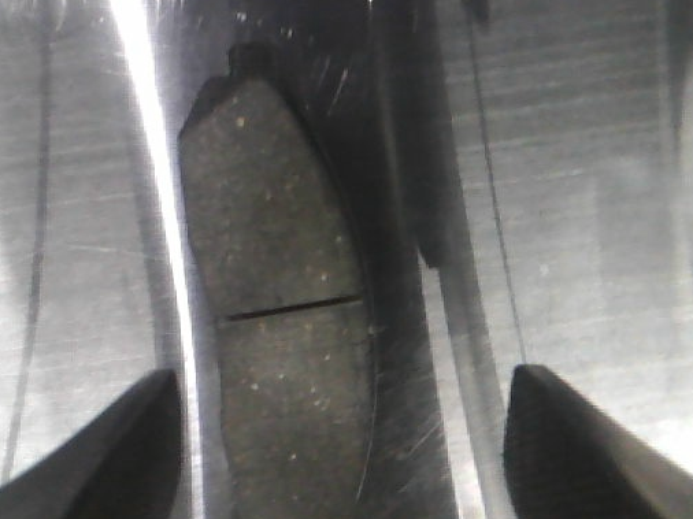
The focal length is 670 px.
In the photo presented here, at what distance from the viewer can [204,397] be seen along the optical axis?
6.40 inches

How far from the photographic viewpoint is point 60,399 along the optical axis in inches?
6.38

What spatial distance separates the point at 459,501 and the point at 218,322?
0.246ft

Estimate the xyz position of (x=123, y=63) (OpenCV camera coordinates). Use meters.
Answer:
(-0.050, -0.044, 0.151)

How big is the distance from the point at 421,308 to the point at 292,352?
3.2cm

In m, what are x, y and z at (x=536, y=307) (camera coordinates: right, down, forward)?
(0.045, 0.011, 0.162)

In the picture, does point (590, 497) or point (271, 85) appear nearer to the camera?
point (590, 497)

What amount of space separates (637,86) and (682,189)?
26 mm

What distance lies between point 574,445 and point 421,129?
8.6 cm

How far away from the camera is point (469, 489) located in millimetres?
170

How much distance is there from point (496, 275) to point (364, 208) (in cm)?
3.5

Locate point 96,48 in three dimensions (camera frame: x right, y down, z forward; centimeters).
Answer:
(-5.6, -4.7, 15.1)

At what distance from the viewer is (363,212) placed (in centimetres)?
15.7

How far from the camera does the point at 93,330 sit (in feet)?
0.526

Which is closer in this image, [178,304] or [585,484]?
[585,484]

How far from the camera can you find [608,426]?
0.097 meters

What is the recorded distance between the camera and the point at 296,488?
0.518 feet

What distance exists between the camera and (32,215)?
0.156 meters

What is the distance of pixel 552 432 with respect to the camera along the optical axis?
0.329 feet

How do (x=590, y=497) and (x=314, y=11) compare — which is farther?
(x=314, y=11)
